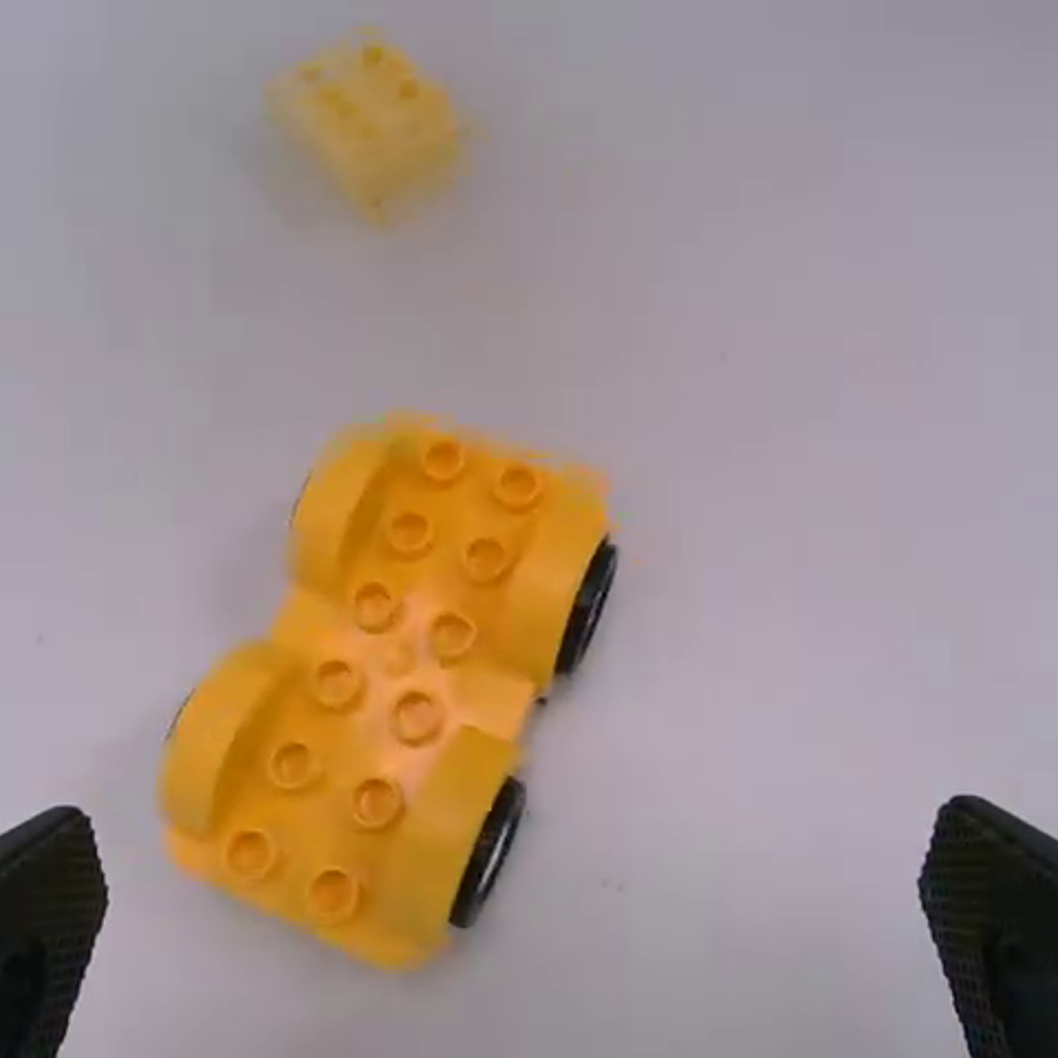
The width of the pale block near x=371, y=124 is 5 centimeters.
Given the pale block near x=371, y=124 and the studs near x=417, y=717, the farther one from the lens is the pale block.
